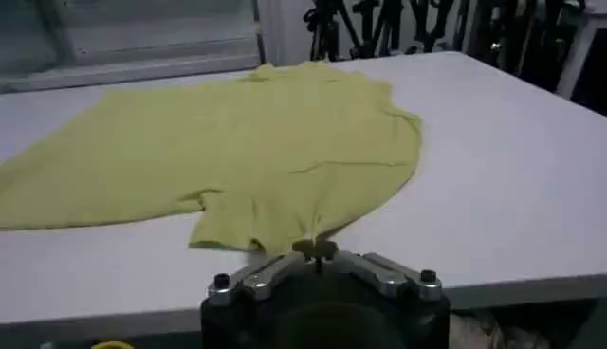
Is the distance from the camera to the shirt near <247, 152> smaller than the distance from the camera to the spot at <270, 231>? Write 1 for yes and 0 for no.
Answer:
0
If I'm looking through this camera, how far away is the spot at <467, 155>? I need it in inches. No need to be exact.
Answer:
~13 inches
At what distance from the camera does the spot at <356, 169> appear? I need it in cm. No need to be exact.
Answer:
~32 centimetres
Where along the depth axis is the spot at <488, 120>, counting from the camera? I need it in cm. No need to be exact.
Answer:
~39 centimetres
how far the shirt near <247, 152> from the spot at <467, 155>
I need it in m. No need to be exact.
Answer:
~0.24 metres
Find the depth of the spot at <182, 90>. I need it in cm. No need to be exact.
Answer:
~60 centimetres
